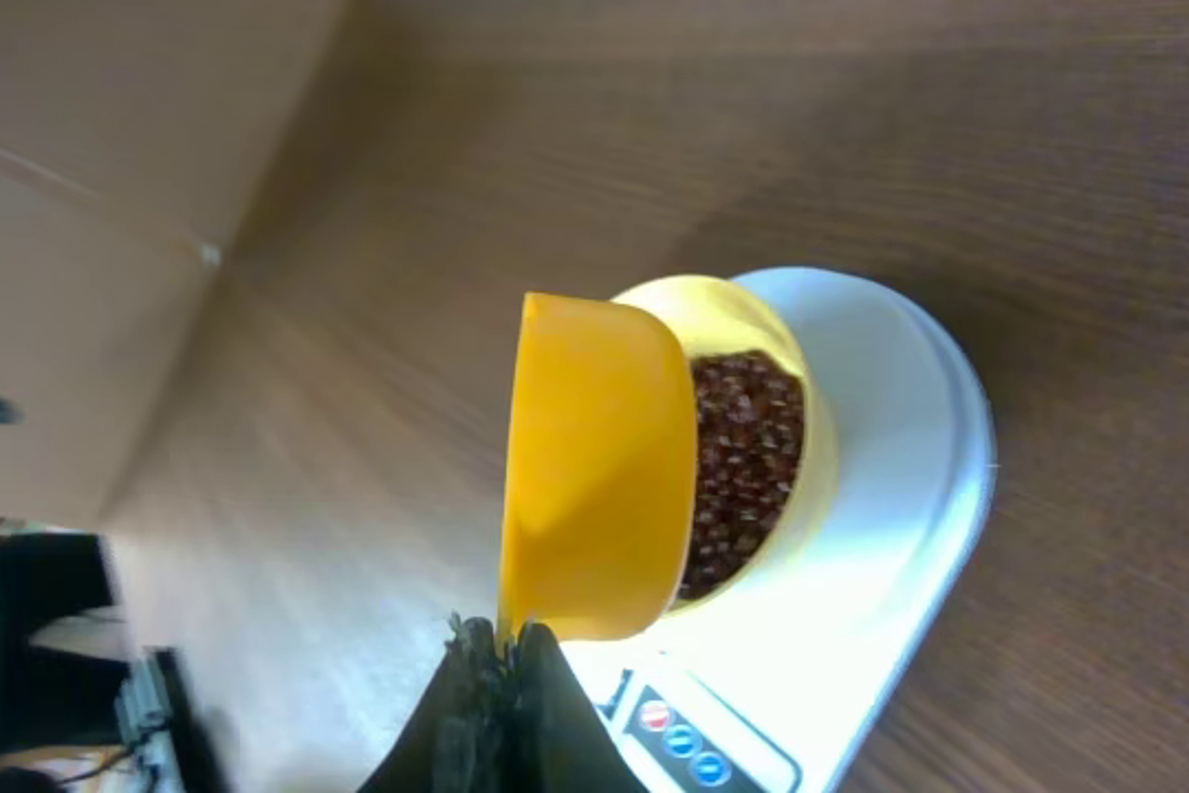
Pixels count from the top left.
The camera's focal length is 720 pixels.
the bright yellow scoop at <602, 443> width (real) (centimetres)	3
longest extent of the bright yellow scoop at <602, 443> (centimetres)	6
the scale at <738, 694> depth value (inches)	10
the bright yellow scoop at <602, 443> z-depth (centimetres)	11
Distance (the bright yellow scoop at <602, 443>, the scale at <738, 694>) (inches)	7
